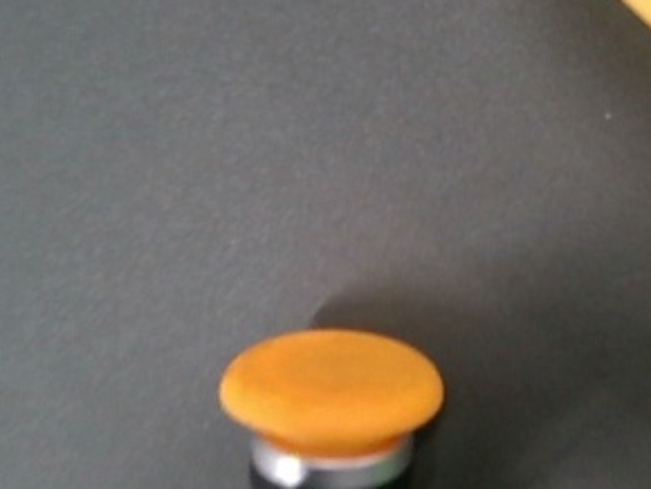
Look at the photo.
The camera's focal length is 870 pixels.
Find the depth of the spot at pixel (43, 416).
a. 80 mm
b. 203 mm
c. 50 mm
d. 127 mm
Answer: b. 203 mm
Which is more close to camera, the spot at pixel (131, 413) or the spot at pixel (627, 472)?
a. the spot at pixel (131, 413)
b. the spot at pixel (627, 472)
Answer: b. the spot at pixel (627, 472)
What is the depth value of the spot at pixel (259, 216)?
a. 359 mm
b. 176 mm
c. 1491 mm
d. 732 mm
Answer: b. 176 mm
Report the depth value at the spot at pixel (360, 371).
a. 155 mm
b. 223 mm
c. 75 mm
d. 107 mm
Answer: a. 155 mm
